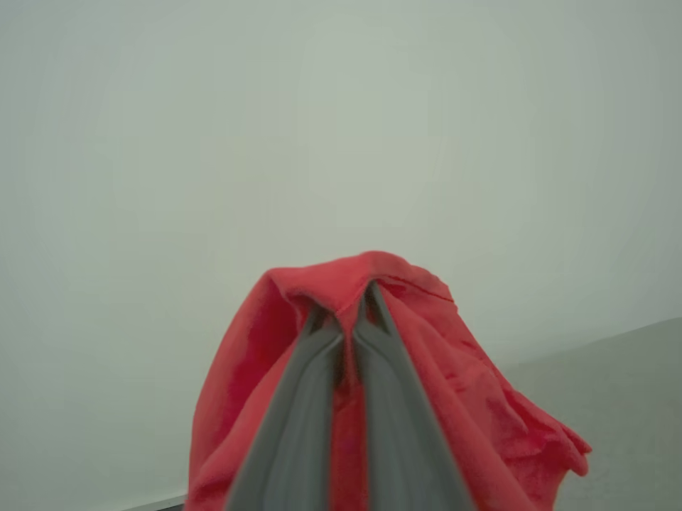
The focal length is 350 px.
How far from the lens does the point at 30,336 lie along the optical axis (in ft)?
1.993

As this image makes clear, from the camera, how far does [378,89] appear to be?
2.196ft

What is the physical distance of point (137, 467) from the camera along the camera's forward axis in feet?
2.318

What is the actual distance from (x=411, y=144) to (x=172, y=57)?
0.463m

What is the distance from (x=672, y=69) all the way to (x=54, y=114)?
3.822 ft

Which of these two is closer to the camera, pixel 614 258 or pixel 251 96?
pixel 251 96

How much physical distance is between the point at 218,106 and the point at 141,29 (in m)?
0.161

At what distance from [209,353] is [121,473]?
31.8 cm

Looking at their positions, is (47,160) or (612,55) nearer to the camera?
(47,160)

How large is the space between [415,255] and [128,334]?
0.597 metres

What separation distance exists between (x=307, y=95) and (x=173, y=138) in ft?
0.822

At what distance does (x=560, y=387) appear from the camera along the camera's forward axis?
460mm

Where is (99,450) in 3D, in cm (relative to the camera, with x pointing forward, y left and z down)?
(67.9, 48.7, 39.5)

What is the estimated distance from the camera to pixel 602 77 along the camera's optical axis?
0.690 meters

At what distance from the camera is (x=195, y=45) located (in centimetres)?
56.8

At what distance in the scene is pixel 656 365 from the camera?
1.548 feet

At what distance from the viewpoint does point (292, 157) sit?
0.660 m

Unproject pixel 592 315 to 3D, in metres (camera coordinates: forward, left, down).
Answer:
(0.788, -0.572, 0.137)

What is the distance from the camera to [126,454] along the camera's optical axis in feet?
2.283

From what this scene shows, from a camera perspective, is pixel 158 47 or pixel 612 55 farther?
pixel 612 55

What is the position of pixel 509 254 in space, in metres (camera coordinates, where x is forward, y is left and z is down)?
(0.795, -0.383, -0.002)
